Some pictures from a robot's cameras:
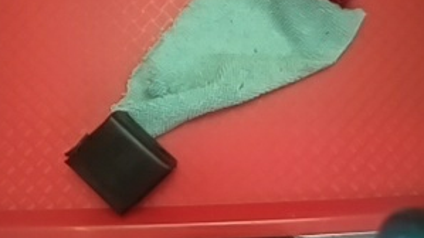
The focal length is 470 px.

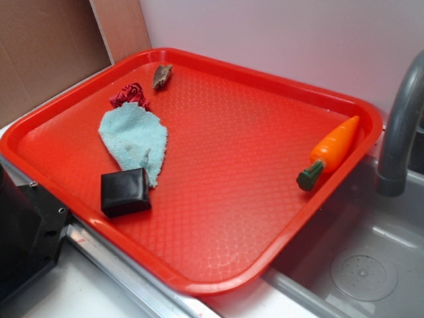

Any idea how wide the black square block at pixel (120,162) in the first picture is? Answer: roughly 0.050 m
